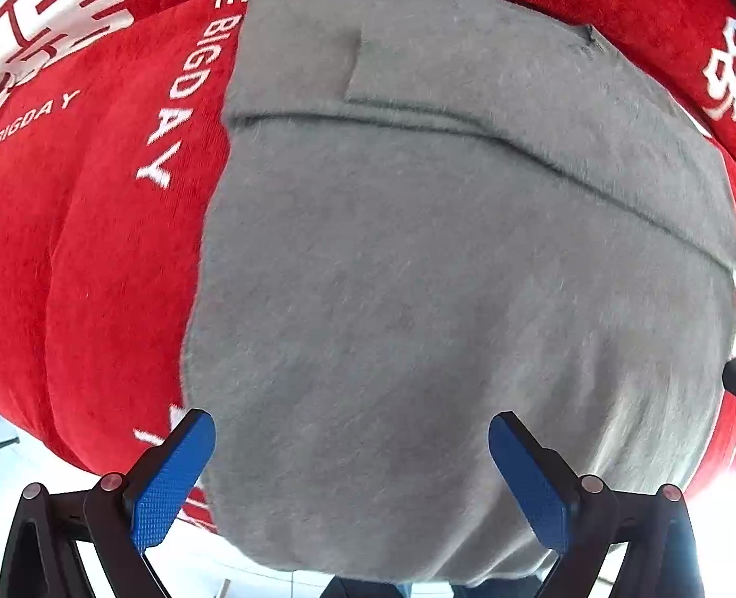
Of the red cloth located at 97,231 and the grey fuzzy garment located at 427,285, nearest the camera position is the grey fuzzy garment.
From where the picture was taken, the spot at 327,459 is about 14.4 cm away.
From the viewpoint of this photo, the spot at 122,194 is 17.2 cm away.
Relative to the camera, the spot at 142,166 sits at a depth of 17.3 cm.
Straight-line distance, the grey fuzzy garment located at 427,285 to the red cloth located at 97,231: 22.2 cm.
